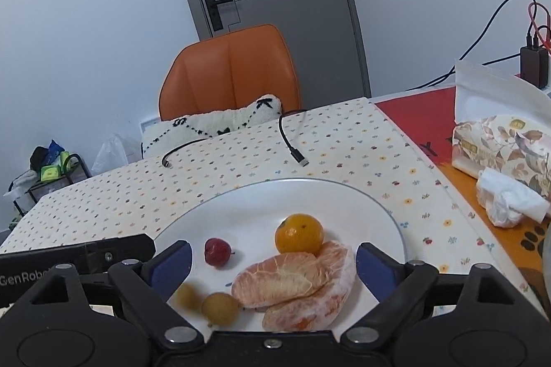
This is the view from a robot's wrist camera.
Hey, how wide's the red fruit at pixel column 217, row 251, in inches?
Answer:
Close to 0.9 in.
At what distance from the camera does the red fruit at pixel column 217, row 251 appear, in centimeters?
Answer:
25.0 cm from the camera.
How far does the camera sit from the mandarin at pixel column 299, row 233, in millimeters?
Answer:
226 mm.
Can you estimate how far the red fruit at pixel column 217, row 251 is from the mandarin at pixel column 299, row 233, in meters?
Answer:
About 0.073 m, straight-line.
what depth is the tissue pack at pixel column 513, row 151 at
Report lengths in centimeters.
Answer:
It's 21.8 cm away.
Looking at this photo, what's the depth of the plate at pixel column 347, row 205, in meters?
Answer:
0.250 m or so.
